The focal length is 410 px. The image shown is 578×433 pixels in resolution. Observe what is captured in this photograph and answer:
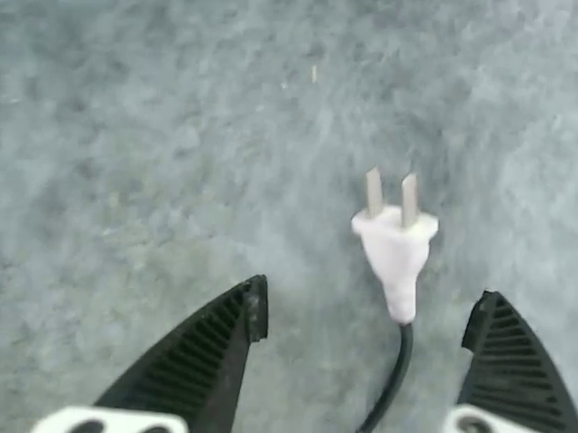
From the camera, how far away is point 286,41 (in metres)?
0.114

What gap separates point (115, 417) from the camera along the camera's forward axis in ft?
0.241

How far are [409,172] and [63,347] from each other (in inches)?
5.17

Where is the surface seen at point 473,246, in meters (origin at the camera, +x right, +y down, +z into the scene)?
(0.065, 0.011, 0.144)

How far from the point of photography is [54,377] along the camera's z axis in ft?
0.484

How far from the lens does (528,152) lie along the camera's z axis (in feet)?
0.437

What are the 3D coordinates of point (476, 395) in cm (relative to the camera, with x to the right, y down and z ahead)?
(3.7, 3.6, 8.1)

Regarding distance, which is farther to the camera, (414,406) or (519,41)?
(414,406)

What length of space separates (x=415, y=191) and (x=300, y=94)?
0.161ft

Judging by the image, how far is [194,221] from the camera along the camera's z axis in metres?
0.131

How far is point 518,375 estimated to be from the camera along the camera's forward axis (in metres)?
0.085

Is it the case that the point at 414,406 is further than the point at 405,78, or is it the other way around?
the point at 414,406

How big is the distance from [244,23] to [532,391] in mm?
111

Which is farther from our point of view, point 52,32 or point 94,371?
point 94,371

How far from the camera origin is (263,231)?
13.5 cm

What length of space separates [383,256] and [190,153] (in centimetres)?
7.1

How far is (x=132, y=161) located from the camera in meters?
0.122

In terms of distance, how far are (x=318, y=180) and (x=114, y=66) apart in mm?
66

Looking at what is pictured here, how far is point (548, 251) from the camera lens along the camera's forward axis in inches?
5.83

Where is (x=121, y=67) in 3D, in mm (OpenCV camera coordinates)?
(-46, -41, 113)

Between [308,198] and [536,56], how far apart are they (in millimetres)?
81
